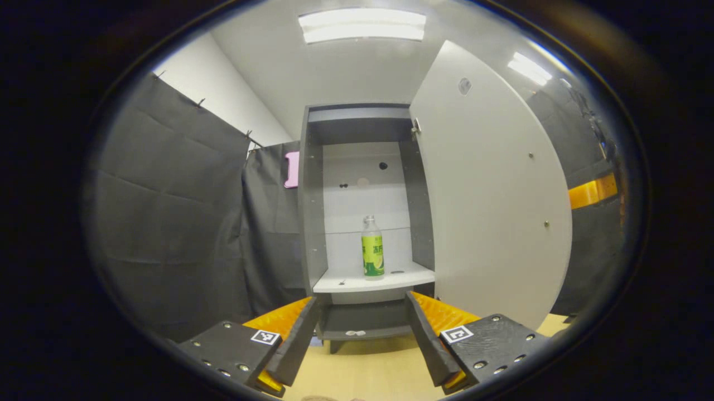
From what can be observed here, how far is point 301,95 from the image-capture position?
7.107ft

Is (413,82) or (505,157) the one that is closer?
(505,157)

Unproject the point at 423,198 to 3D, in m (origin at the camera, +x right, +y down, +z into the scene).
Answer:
(0.226, -0.011, 0.577)

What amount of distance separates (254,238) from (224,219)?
25.5 cm

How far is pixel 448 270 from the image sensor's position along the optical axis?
1.214 feet

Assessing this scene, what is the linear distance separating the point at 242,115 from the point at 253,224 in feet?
5.480

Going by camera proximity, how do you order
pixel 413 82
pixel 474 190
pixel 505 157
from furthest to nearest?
pixel 413 82 → pixel 474 190 → pixel 505 157

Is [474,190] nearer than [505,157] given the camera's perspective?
No

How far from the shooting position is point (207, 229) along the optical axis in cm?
76.7

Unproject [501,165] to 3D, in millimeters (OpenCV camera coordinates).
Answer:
(229, -65, 208)

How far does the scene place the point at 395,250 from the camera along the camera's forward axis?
726mm

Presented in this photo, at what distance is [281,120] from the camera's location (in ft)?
8.942

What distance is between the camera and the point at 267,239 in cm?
104.2

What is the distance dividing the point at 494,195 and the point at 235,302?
133.6 cm

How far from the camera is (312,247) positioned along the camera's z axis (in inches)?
19.97

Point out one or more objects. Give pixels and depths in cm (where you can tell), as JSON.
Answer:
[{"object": "light wooden tabletop", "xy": [362, 367]}, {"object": "grey cabinet", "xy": [313, 223], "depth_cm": 55.6}, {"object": "green label", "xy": [372, 248], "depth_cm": 50.8}, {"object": "white shelf", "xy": [372, 284], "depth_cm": 45.7}]

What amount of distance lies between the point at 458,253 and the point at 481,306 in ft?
0.496

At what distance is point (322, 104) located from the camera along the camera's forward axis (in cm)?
55.4
